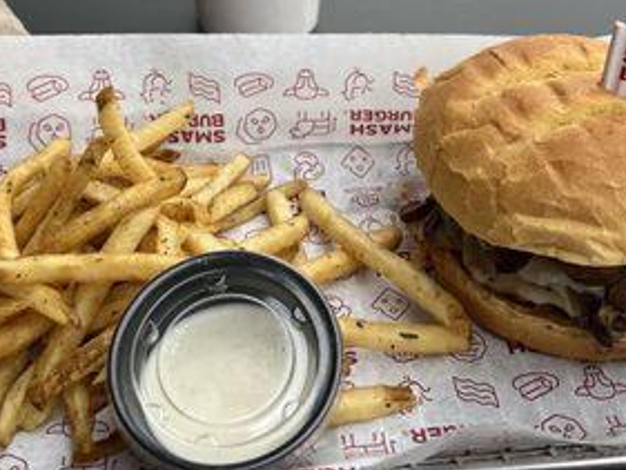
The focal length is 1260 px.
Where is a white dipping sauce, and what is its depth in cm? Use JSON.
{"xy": [226, 384], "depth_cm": 39.9}
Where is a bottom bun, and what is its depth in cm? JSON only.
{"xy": [551, 326], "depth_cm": 43.2}
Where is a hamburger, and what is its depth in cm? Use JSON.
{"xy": [569, 201], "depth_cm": 41.9}
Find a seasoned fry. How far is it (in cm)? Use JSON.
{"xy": [72, 268], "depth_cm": 40.8}
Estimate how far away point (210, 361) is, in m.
0.407
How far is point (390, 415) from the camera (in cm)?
41.3
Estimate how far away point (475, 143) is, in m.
0.443
